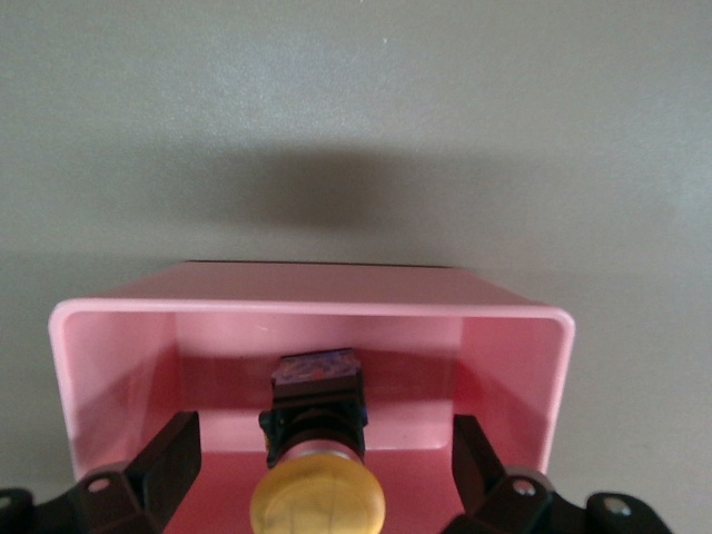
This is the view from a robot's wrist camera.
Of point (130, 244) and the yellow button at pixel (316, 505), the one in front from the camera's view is the yellow button at pixel (316, 505).
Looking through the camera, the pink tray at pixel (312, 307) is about 117 millimeters away.
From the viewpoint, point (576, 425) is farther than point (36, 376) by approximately 34 millimeters.
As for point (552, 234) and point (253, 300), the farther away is point (552, 234).
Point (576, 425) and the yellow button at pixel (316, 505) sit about 163 millimeters from each other.
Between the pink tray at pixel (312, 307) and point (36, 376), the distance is 151 millimeters.
